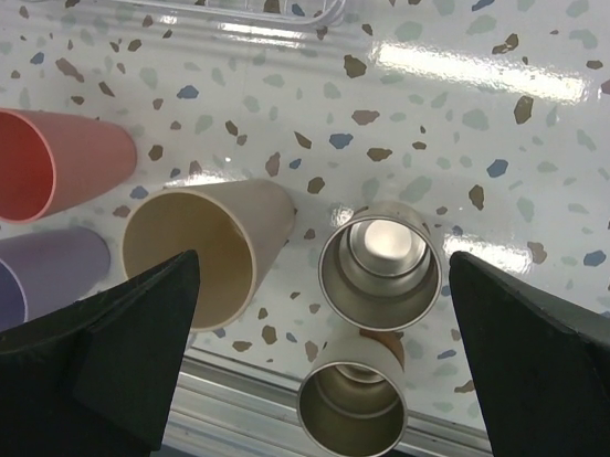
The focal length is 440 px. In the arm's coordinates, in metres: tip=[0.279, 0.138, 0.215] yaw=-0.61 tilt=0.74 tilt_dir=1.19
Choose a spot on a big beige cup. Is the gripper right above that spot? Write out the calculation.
Big beige cup: pixel (238, 222)
Where the gripper would land: (378, 192)
Error right in the picture ~ -0.064 m
Error up in the picture ~ -0.003 m
Picture right, in the arm's axes = (cos(yaw), sin(yaw)) = (cos(-0.61), sin(-0.61)) = (0.820, -0.573)
Picture up, in the arm's axes = (-sin(yaw), cos(yaw)) = (0.573, 0.820)
Move = error right * picture right + error up * picture up = -0.064 * (0.820, -0.573) + (-0.003) * (0.573, 0.820) = (-0.054, 0.034) m
New position = tip + move = (0.279, 0.138) + (-0.054, 0.034) = (0.225, 0.172) m
Length of the move = sqrt((-0.054)**2 + 0.034**2) = 0.064 m
Lined up (within 0.02 m)? 0.064 >= 0.02, so no
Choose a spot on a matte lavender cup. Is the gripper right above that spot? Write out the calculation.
Matte lavender cup: pixel (20, 277)
Where the gripper would land: (378, 192)
Error right in the picture ~ -0.245 m
Error up in the picture ~ -0.056 m
Picture right, in the arm's axes = (cos(yaw), sin(yaw)) = (cos(-0.61), sin(-0.61)) = (0.820, -0.573)
Picture up, in the arm's axes = (-sin(yaw), cos(yaw)) = (0.573, 0.820)
Move = error right * picture right + error up * picture up = -0.245 * (0.820, -0.573) + (-0.056) * (0.573, 0.820) = (-0.233, 0.094) m
New position = tip + move = (0.279, 0.138) + (-0.233, 0.094) = (0.046, 0.232) m
Length of the move = sqrt((-0.233)**2 + 0.094**2) = 0.251 m
Lined up (within 0.02 m)? 0.251 >= 0.02, so no
